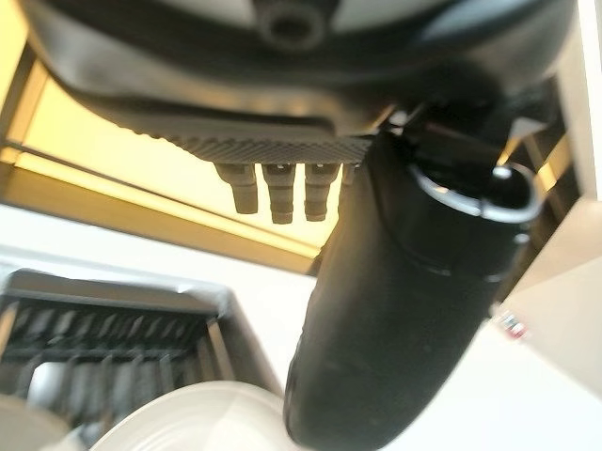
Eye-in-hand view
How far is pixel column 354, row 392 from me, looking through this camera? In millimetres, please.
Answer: The camera is 72 millimetres from pixel column 354, row 392.
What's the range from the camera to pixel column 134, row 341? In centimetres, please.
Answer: Roughly 32.3 centimetres.
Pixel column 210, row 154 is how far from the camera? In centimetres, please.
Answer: 8.6 centimetres.
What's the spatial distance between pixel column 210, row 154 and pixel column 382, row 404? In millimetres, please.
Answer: Approximately 83 millimetres.
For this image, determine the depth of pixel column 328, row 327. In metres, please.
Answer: I'd estimate 0.069 metres.
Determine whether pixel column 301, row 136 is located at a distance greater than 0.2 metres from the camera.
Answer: No
